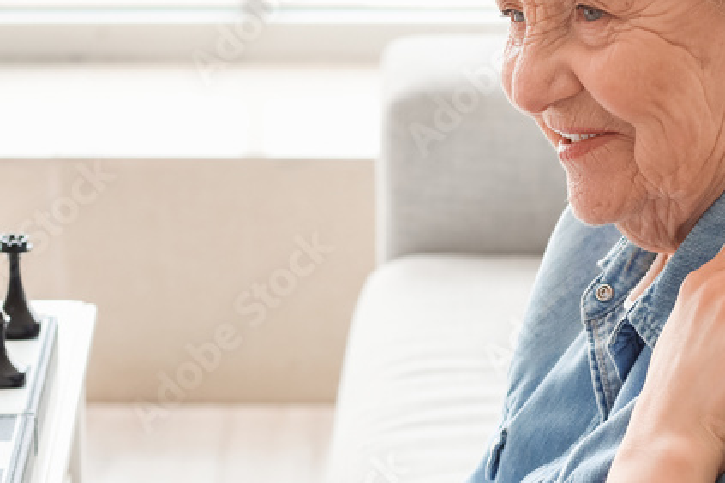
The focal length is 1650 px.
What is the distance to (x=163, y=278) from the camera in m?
3.28

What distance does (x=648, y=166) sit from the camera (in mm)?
1264

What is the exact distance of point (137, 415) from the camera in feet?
11.0

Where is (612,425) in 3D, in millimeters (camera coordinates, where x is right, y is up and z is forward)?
(195, -143, 1275)

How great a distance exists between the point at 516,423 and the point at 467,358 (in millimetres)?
885

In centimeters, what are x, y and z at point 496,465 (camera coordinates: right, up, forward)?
(12, -21, 152)

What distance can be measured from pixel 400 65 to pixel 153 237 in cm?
70

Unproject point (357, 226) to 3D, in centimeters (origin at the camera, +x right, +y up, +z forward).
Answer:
(-1, 3, 327)

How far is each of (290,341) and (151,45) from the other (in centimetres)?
80

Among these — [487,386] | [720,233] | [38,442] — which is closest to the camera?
[720,233]

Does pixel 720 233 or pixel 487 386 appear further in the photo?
pixel 487 386

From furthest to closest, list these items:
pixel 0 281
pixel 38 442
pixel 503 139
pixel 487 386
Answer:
pixel 0 281
pixel 503 139
pixel 487 386
pixel 38 442

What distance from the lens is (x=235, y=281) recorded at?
3.29 meters

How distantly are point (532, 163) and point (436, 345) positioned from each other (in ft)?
1.45

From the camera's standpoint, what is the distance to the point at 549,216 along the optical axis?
273cm

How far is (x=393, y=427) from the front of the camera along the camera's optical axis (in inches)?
85.6

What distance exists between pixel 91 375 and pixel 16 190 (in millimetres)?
421

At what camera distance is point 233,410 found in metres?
3.40

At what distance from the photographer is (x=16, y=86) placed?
11.7 feet

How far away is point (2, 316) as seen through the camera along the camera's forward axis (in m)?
1.94

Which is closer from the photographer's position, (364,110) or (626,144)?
(626,144)

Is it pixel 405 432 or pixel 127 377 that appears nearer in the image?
pixel 405 432

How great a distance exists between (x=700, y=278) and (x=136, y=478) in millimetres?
2083
